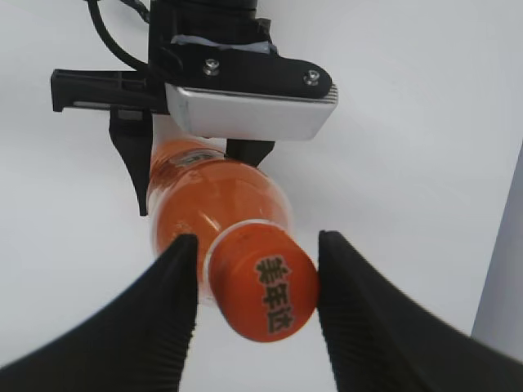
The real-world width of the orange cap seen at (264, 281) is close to 0.028 m.
